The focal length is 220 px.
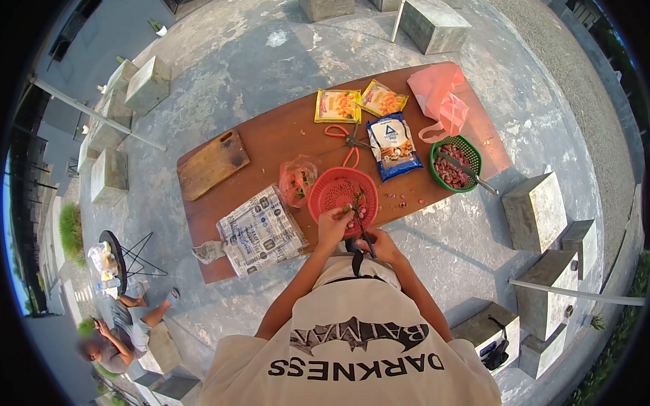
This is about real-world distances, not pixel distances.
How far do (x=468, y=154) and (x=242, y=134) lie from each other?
95.6cm

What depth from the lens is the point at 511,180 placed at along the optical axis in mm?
1394

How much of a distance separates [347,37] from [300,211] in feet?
6.232

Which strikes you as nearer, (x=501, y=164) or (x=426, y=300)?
(x=426, y=300)

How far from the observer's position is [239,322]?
1.530 metres

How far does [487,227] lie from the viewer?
1396 mm

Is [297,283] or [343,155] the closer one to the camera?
[297,283]

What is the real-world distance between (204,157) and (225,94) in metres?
1.275

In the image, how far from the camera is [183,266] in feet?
5.263

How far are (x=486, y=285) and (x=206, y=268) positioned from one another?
2045 millimetres

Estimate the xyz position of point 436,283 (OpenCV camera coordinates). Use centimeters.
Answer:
(86.0, 62.8, 141.1)

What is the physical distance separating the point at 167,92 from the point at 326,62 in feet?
6.241

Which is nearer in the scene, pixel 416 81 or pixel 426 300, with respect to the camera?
pixel 426 300

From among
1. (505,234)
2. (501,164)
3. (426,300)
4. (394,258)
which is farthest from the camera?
(505,234)

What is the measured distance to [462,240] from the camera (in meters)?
1.412

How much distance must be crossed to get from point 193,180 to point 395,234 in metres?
1.293

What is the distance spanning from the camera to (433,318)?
0.396 m

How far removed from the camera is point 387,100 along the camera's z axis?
0.772 m

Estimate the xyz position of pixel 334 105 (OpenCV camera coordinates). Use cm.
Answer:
(3.6, -38.8, 79.2)

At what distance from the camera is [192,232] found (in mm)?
826

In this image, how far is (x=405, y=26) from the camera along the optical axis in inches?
60.56

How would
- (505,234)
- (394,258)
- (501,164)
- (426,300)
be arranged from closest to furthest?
1. (426,300)
2. (394,258)
3. (501,164)
4. (505,234)

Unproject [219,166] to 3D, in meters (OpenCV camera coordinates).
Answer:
(-0.441, -0.148, 0.808)
